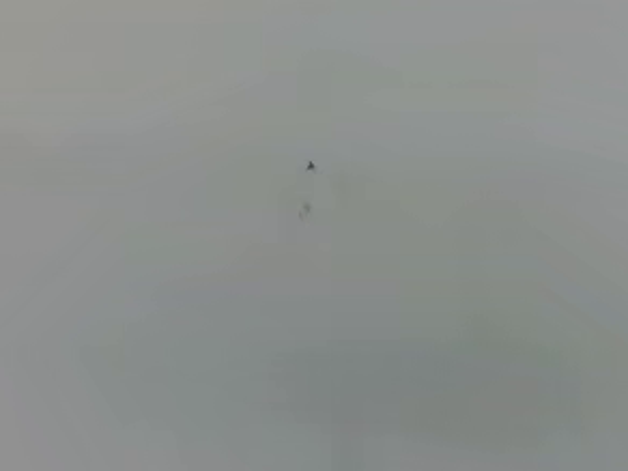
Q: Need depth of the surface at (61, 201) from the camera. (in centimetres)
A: approximately 57.3cm
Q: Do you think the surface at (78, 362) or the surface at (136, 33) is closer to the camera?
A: the surface at (78, 362)
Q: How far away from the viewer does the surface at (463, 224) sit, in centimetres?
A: approximately 55.3cm
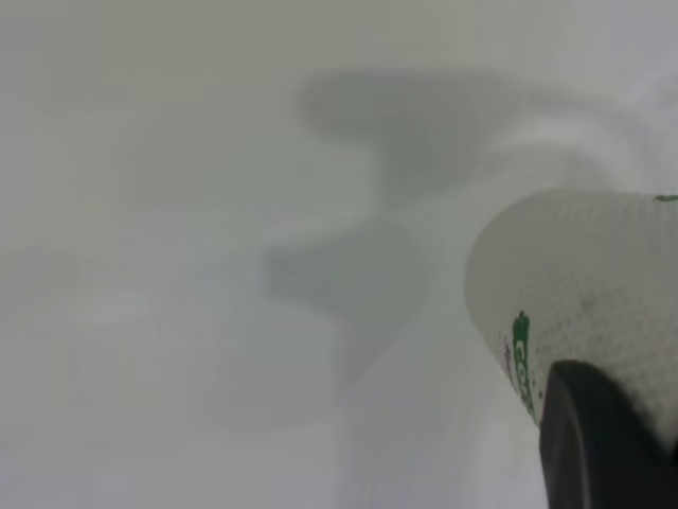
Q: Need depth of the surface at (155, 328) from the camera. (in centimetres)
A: approximately 34.7cm
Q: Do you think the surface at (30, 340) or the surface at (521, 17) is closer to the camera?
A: the surface at (521, 17)
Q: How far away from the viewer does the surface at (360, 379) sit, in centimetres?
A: approximately 33.8cm
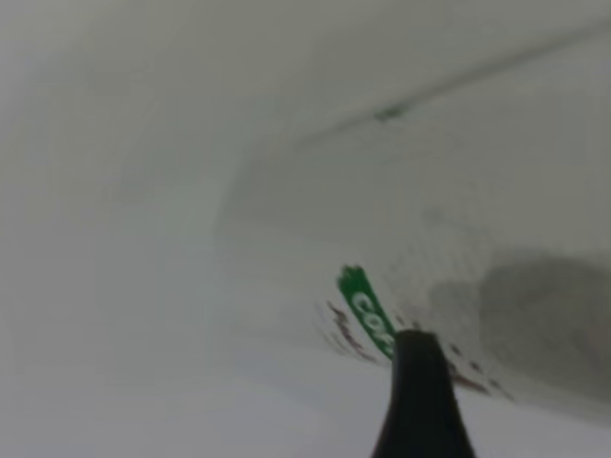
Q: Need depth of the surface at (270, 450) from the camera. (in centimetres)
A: approximately 29.8cm
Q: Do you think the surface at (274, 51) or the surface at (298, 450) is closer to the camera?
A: the surface at (274, 51)
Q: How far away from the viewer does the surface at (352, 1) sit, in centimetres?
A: approximately 21.6cm
